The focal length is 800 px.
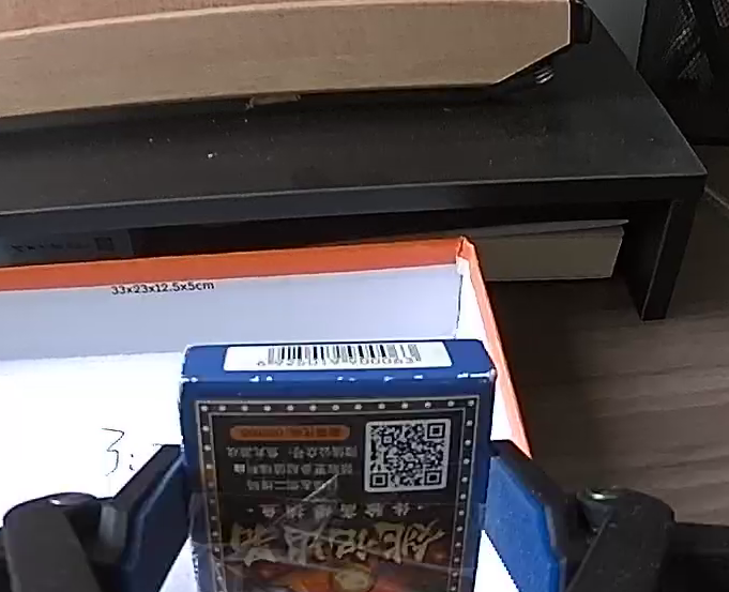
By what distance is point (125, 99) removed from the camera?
0.301 m

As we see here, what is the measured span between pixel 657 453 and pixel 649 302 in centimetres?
7.1

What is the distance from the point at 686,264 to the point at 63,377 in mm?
279

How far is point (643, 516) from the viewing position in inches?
3.56

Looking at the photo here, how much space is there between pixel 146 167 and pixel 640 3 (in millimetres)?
331

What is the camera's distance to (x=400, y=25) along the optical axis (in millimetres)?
294

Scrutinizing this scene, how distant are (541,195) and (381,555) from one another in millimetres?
178

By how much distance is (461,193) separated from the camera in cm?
27.8

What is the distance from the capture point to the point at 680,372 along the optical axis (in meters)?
0.307

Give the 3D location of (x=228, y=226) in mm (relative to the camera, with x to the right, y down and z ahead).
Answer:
(-50, -26, 293)

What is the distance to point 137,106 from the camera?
0.316 meters

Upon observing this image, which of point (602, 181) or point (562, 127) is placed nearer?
point (602, 181)

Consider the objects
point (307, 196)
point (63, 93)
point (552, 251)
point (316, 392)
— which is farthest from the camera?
point (552, 251)

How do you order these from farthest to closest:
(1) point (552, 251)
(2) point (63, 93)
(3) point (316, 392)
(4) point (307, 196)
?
(1) point (552, 251), (2) point (63, 93), (4) point (307, 196), (3) point (316, 392)

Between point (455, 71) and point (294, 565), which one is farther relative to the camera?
point (455, 71)

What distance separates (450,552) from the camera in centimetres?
13.6

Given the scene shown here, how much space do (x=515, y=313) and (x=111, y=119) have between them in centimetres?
18.6

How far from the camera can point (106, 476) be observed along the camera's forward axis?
270mm

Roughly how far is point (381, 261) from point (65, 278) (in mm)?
119

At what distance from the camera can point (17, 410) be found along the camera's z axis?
11.46 inches

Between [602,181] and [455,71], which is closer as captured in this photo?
[602,181]

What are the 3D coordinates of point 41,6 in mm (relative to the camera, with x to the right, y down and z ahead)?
(-132, -118, 292)

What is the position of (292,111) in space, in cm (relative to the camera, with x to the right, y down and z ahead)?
(-2.8, -7.2, 30.9)
